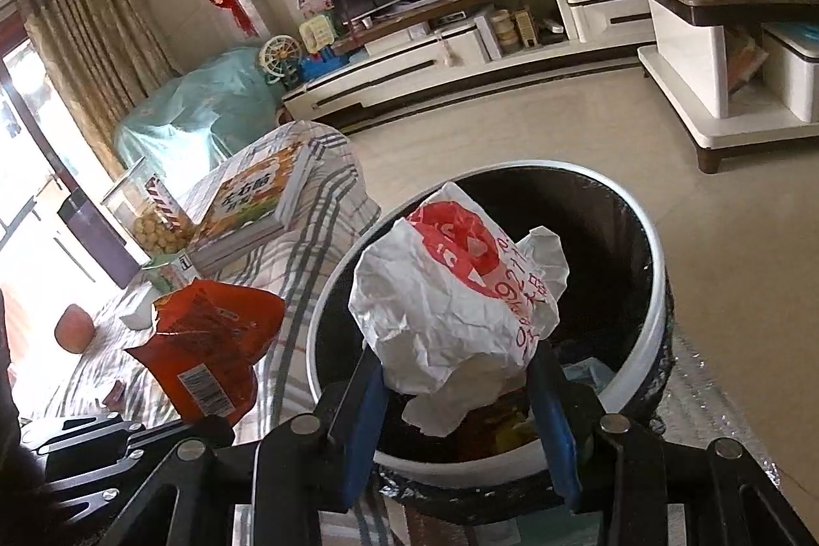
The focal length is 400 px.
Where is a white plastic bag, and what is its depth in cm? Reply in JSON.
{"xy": [452, 303], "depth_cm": 9.9}
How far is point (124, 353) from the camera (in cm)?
36.0
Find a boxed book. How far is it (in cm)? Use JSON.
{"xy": [251, 209], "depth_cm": 39.9}
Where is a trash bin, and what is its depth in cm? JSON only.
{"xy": [617, 303], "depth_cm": 23.3}
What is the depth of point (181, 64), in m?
2.13
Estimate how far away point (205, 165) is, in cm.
168.8
